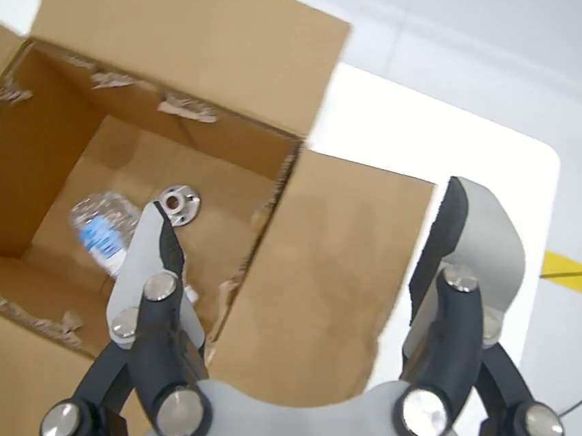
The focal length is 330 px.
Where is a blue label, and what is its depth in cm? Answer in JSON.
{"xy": [98, 235], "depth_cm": 37.2}
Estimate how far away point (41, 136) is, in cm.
37.3
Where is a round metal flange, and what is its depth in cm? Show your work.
Position in the image: (180, 202)
Edges: (171, 186), (191, 220)
Apparent size = sqrt((191 - 171)^2 + (220 - 186)^2) = 39 px
Actual size ≈ 5.1 cm
Depth = focal length * actual size / apparent size = 330 * 5.1 / 39 = 43.2 cm
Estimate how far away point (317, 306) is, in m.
0.27
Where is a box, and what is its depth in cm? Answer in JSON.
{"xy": [153, 73], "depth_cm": 30.9}
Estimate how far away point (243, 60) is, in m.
0.31
